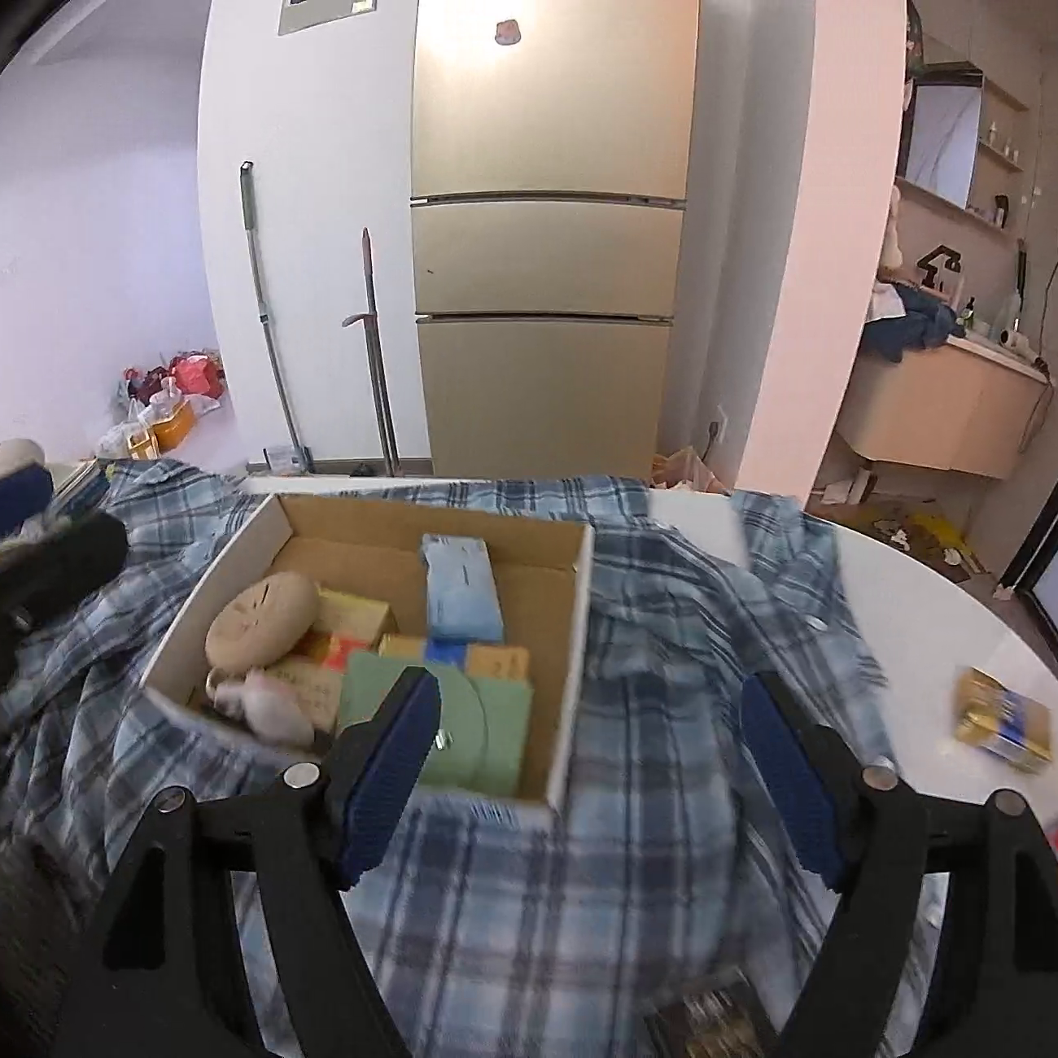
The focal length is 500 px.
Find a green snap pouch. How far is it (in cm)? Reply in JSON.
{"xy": [491, 717], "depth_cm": 22.6}
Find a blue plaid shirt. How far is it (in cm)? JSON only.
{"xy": [670, 652], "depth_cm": 29.0}
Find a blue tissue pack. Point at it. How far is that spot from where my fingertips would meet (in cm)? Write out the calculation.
Where the fingertips would meet: pixel (589, 681), depth ≈ 12.9 cm
Blue tissue pack: pixel (462, 587), depth ≈ 28.0 cm
Forward = object depth − fingertip depth = 28.0 − 12.9 = 15.1 cm
Right of the fingertips ≈ -7.1 cm
Down from the fingertips ≈ -1.2 cm
Total distance = √(forward² + right² + down²) = √(15.1² + (-7.1)² + (-1.2)²) = 16.7 cm
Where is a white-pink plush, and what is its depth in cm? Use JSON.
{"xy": [271, 701], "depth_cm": 18.5}
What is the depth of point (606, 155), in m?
0.704
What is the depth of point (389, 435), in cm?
127.6
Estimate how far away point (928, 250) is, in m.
1.149
